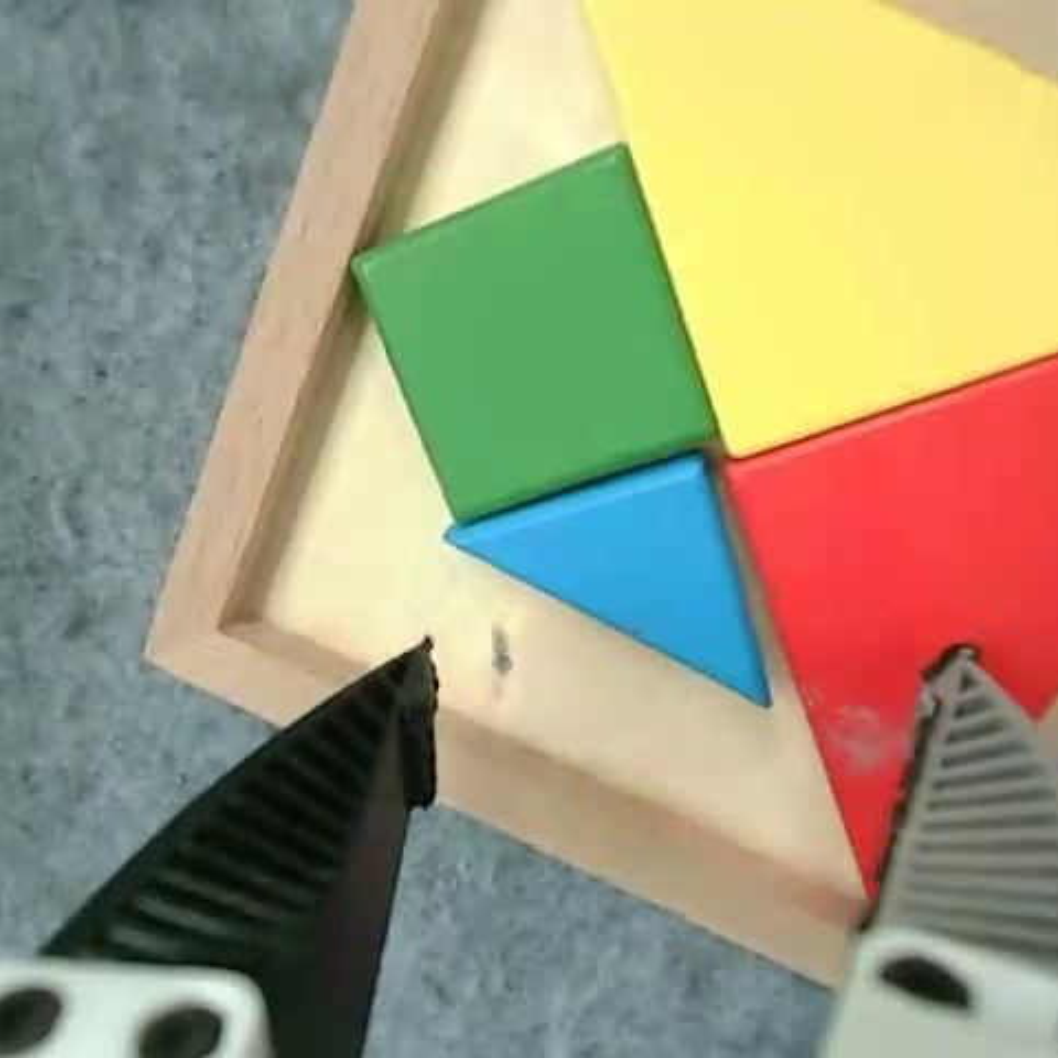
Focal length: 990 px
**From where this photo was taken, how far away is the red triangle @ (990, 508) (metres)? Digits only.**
0.12

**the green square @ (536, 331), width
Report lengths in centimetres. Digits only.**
3

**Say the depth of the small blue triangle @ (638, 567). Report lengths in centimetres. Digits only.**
13

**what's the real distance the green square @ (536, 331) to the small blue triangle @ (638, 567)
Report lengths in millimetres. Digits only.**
32

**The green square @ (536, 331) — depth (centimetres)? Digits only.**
12

